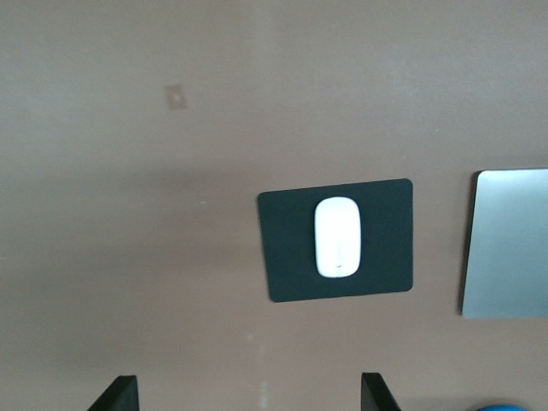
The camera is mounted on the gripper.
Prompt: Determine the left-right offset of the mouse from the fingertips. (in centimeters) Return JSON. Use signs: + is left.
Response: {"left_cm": -9.0}

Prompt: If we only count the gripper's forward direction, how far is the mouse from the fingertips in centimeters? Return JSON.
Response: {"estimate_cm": 34.3}

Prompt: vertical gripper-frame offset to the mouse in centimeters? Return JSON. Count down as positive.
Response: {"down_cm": -6.1}

